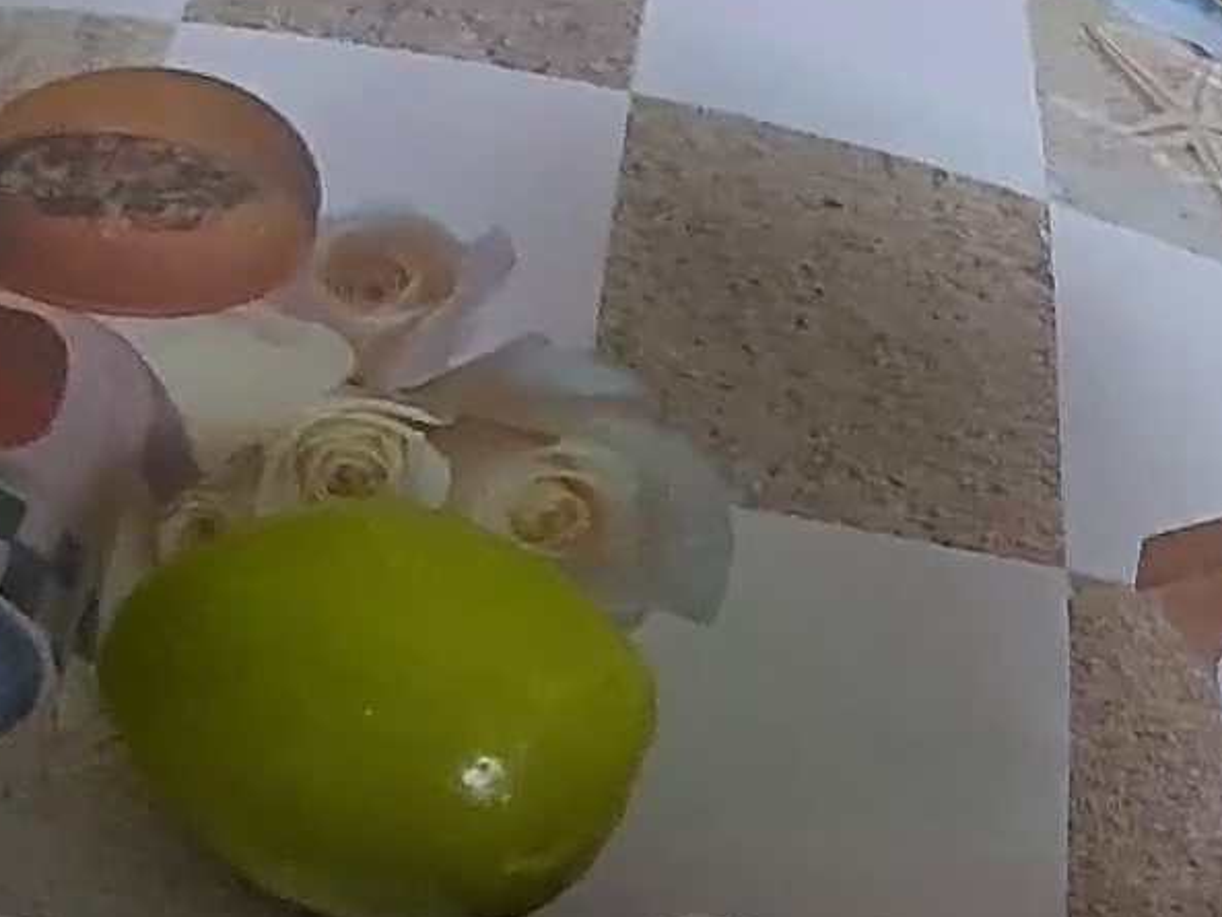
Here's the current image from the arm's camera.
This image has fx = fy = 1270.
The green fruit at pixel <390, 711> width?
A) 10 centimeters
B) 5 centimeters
B)
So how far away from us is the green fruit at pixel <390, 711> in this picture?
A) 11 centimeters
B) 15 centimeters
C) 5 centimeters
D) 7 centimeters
A)
